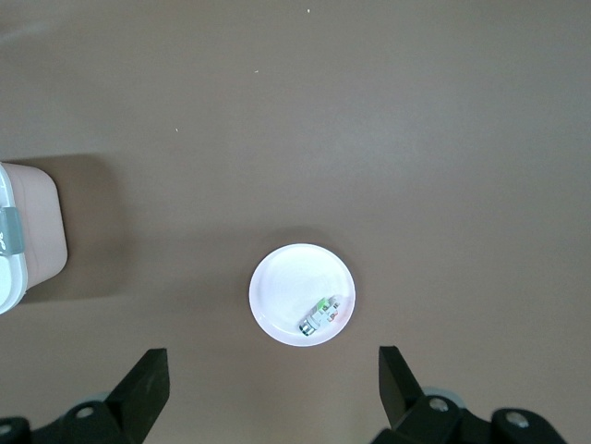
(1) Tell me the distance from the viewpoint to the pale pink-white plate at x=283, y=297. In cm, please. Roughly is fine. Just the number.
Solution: 64
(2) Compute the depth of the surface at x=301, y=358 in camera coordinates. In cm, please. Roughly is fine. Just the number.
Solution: 65
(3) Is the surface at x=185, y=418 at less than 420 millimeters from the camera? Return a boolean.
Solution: False
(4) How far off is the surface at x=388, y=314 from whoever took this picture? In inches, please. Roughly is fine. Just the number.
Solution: 25
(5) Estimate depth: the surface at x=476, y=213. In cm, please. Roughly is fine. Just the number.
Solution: 61
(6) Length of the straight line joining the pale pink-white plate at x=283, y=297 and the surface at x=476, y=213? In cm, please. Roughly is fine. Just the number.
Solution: 37
